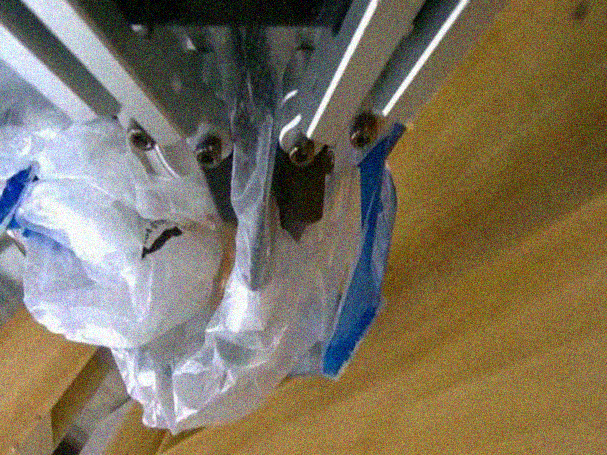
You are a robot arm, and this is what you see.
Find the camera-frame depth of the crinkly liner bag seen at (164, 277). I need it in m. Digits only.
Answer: 0.169
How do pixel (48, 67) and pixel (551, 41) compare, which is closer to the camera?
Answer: pixel (48, 67)
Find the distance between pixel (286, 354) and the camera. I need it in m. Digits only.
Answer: 0.162
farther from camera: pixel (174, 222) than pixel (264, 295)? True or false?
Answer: true
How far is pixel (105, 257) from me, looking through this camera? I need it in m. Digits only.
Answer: 0.168
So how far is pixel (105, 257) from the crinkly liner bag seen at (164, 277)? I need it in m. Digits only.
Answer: 0.033
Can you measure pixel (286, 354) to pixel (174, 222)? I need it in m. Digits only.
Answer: 0.081
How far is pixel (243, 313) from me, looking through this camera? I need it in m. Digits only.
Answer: 0.137
